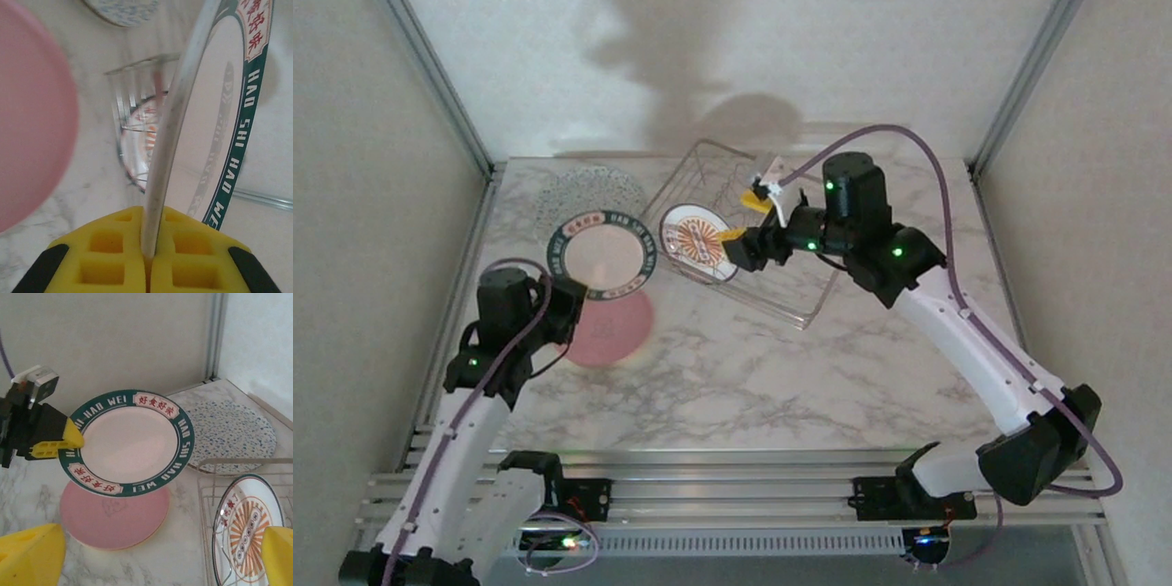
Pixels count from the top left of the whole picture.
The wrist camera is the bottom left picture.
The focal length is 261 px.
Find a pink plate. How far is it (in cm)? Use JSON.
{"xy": [115, 519], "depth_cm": 47.1}
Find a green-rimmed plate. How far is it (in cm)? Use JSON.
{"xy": [127, 443], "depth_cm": 36.1}
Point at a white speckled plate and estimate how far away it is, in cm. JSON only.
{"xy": [234, 433], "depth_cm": 62.4}
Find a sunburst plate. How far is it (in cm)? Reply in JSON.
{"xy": [247, 532], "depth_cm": 36.5}
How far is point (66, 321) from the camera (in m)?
0.587
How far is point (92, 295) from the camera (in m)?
0.578
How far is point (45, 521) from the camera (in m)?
0.488
